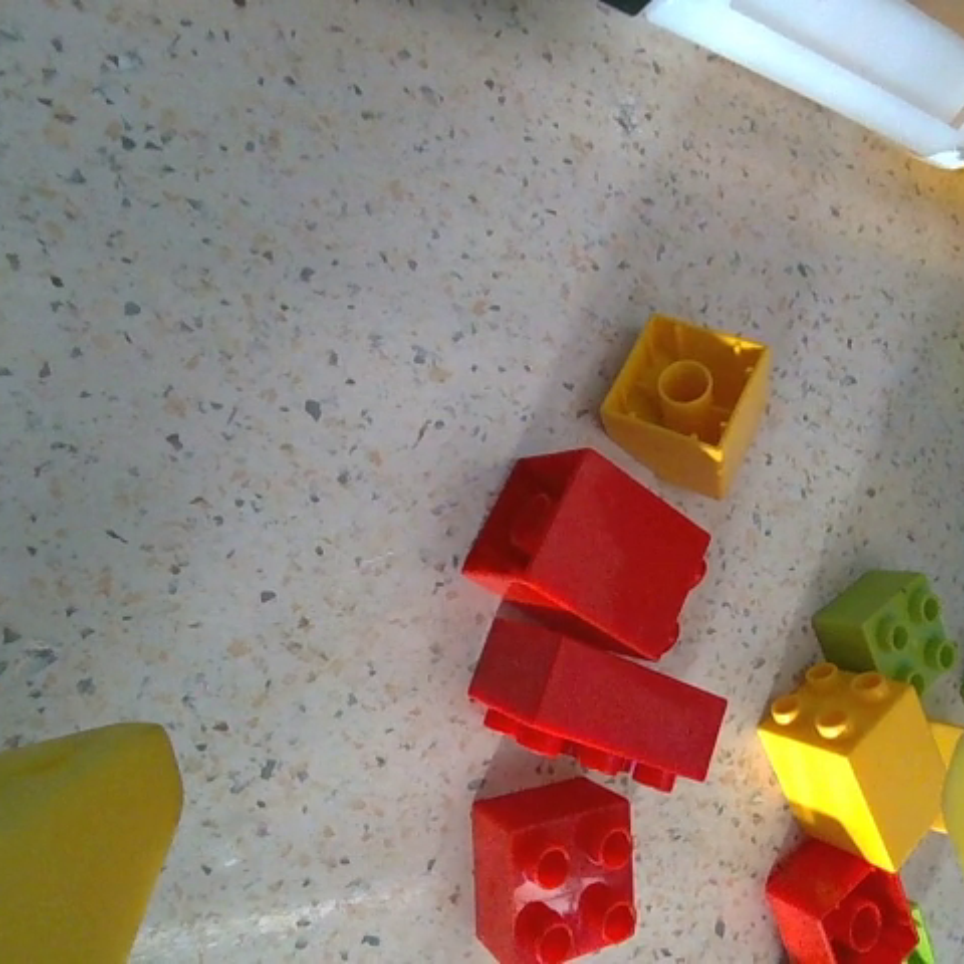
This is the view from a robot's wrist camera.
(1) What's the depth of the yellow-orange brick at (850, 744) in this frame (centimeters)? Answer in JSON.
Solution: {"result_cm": 19.9}
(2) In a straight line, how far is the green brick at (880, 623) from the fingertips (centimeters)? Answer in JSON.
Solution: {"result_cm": 16.2}
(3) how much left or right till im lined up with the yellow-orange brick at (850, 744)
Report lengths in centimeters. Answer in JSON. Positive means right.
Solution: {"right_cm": 7.5}
